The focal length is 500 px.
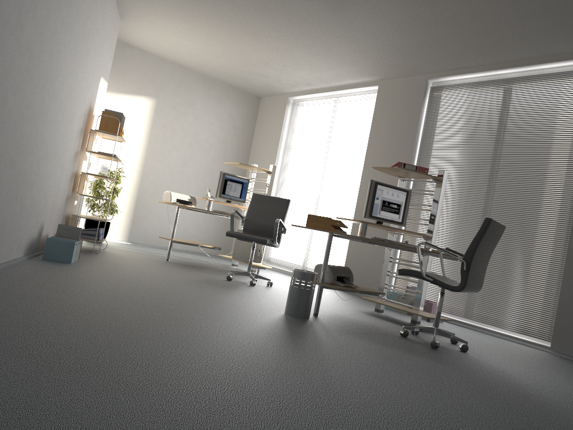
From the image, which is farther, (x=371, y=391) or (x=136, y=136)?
(x=136, y=136)

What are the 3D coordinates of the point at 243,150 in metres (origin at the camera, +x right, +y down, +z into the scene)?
(-0.78, -1.17, 9.02)

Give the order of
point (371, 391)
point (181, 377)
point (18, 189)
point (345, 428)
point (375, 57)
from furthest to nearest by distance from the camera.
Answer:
point (375, 57) → point (18, 189) → point (371, 391) → point (181, 377) → point (345, 428)

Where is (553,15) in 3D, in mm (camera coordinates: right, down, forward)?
(2371, -1770, 4403)

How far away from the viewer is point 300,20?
552cm

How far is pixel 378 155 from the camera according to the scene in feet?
22.3

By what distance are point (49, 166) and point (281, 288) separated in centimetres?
278

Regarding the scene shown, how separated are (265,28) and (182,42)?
1626 millimetres

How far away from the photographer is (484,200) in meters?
5.58

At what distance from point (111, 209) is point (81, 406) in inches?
224

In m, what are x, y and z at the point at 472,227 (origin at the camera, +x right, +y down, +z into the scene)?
(2.11, 0.14, 5.64)

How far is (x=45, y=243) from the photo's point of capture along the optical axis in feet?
16.0

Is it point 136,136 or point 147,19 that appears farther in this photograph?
point 136,136

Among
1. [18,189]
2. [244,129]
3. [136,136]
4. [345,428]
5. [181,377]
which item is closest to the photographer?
[345,428]

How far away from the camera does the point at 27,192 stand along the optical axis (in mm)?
3952

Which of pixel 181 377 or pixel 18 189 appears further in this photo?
pixel 18 189

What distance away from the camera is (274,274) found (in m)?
7.44

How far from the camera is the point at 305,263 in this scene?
761cm

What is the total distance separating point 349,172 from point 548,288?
3152 millimetres

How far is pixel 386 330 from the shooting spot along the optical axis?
418cm

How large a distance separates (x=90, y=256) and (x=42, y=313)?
9.44 ft

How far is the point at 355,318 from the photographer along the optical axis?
450cm

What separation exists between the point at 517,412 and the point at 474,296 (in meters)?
3.18
